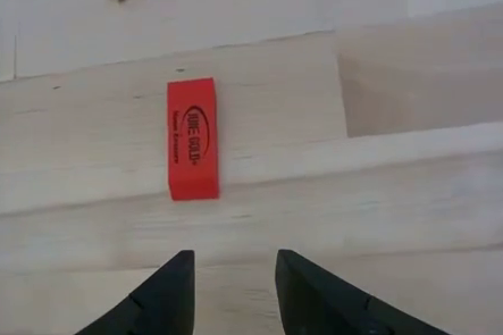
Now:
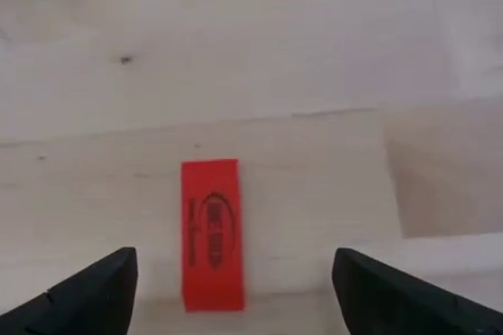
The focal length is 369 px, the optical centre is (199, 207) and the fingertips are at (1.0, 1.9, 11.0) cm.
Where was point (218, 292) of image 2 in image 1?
[197, 184]
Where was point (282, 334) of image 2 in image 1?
[250, 214]
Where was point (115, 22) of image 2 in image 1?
out of view
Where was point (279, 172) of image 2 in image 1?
[248, 87]
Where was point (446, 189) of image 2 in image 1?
[385, 95]
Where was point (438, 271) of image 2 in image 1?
[373, 164]
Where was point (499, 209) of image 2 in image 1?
[426, 110]
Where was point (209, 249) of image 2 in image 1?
[189, 149]
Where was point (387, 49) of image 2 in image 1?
out of view
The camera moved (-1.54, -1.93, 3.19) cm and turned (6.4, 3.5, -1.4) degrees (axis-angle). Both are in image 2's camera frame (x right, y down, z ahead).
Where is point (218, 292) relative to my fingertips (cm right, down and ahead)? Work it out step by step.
Same point in image 1: (197, 184)
Lens distortion: small
Without the rotation = (197, 184) rotated by (-6.4, -3.5, 1.4) degrees = (174, 225)
Shift in y = 225 - 292 = -67 px
Pixels from centre = 225 - 207 = 18 px
Depth = (focal length * move down - pixels from centre * move ahead) / shift = (369 * (-1.93) - 18 * 3.19) / (-67) = (-712.17 - 57.42) / (-67) = -769.59 / (-67) = 11.5 cm
Right of the camera = (x - centre x) * depth / focal length = (218 - 199) * 11.5 / 369 = 0.6 cm
Down from the camera = (y - centre y) * depth / focal length = (292 - 207) * 11.5 / 369 = 2.6 cm
From the fingertips = (right, down, depth) - fingertips = (0.6, 2.6, 11.5) - (1.0, 1.9, 11.0) = (-0.4, 0.7, 0.5) cm
Between the fingers? yes
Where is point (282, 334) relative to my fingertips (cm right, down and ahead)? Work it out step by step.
Same point in image 1: (250, 214)
Lens distortion: small
Without the rotation = (250, 214) rotated by (-6.4, -3.5, 1.4) degrees = (227, 256)
Shift in y = 256 - 334 = -78 px
Pixels from centre = 256 - 207 = 49 px
Depth = (focal length * move down - pixels from centre * move ahead) / shift = (369 * (-1.93) - 49 * 3.19) / (-78) = (-712.17 - 156.31) / (-78) = -868.48 / (-78) = 11.1 cm
Right of the camera = (x - centre x) * depth / focal length = (282 - 199) * 11.1 / 369 = 2.5 cm
Down from the camera = (y - centre y) * depth / focal length = (334 - 207) * 11.1 / 369 = 3.8 cm
From the fingertips = (right, down, depth) - fingertips = (2.5, 3.8, 11.1) - (1.0, 1.9, 11.0) = (1.5, 1.9, 0.1) cm
Between the fingers? no
